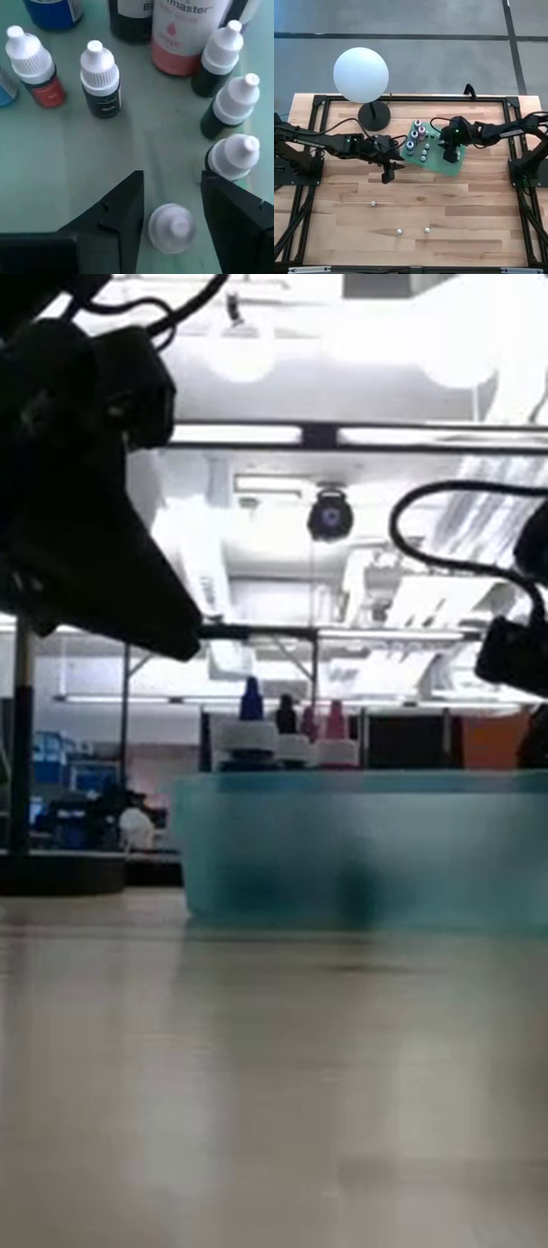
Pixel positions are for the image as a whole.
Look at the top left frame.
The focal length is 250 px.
my fingertips and the white cap at <172, 224>: how far apart in metres? No need to be exact.
Answer:
0.02
